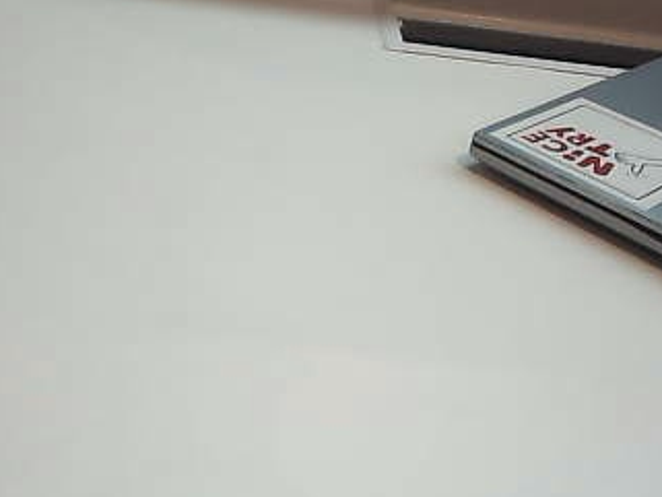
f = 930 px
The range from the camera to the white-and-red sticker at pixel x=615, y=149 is 49.8 centimeters.
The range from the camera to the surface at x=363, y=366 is 34.8 centimeters.
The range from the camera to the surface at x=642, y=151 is 50.0 centimeters.
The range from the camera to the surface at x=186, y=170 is 45.2 centimeters.
